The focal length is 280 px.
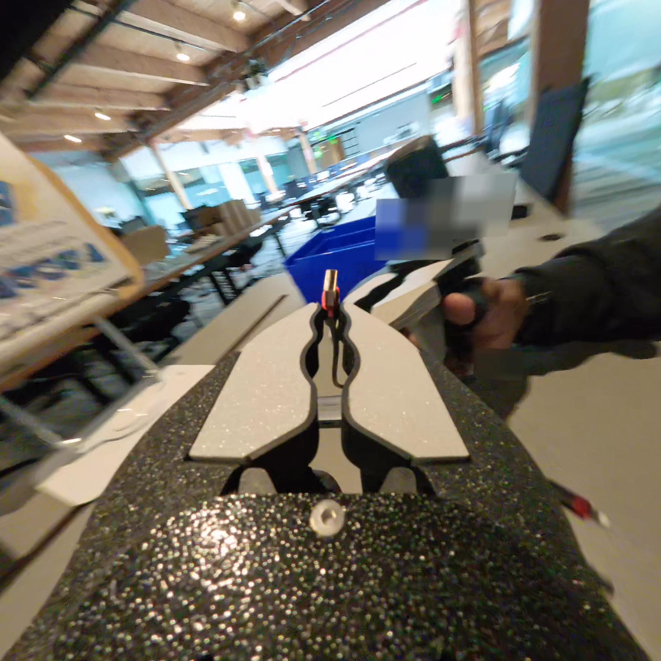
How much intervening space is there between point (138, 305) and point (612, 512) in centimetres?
192.7

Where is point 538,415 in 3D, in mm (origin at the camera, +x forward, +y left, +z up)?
(228, -171, -70)

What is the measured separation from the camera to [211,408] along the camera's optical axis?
0.246ft

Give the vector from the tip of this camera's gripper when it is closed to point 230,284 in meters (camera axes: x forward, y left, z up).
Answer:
(2.503, 0.958, 0.429)

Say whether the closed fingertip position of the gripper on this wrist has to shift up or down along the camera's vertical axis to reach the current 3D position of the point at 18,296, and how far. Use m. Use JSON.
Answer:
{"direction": "up", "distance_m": 0.033}

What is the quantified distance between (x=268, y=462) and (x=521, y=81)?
241.99 inches

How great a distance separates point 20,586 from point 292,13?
7.28m

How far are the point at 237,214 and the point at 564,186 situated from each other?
2.50 m

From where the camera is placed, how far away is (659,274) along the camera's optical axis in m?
0.24

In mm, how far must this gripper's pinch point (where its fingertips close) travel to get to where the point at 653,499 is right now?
220

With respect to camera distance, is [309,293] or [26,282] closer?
[26,282]

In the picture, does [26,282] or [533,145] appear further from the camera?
[533,145]

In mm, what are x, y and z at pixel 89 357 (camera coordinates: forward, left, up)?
(2524, 2192, -243)

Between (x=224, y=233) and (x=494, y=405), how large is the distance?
2762mm

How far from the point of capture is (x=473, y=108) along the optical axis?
440.8cm

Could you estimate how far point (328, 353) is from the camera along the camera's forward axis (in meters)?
0.40

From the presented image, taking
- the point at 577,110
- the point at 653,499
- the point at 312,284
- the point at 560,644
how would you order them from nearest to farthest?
the point at 560,644 < the point at 653,499 < the point at 312,284 < the point at 577,110

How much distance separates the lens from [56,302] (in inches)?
14.61

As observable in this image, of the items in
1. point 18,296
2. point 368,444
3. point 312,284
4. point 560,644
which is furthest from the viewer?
point 312,284

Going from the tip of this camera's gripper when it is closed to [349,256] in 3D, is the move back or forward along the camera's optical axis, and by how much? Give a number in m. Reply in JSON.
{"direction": "forward", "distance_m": 0.304}

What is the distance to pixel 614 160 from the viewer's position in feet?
10.89

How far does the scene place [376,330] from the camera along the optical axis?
0.355ft

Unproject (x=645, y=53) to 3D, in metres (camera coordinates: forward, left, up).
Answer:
(2.727, -3.099, 2.724)

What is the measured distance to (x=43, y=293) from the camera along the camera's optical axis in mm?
363

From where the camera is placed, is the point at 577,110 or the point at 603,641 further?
the point at 577,110

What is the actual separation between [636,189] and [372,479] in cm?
378.8

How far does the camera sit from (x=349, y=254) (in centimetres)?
44.5
